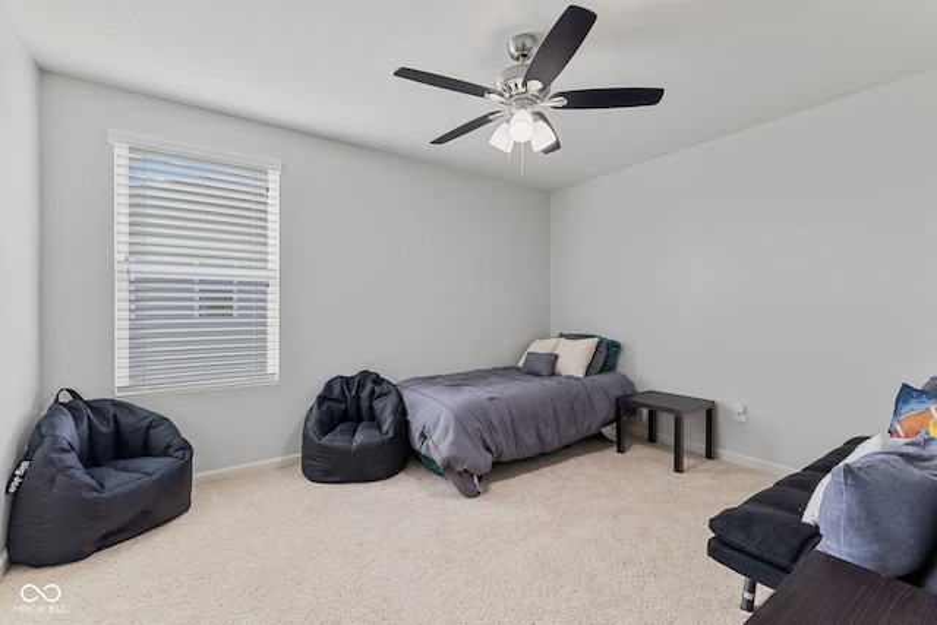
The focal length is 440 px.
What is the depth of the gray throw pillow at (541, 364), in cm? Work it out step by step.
Endpoints: (521, 364), (556, 365)
True size ≈ 32.0 cm
Size in the image = sqrt((556 - 521)^2 + (365 - 364)^2) = 35 px
Depth = focal length * true size / size in the image = 440 * 32.0 / 35 = 402.3 cm
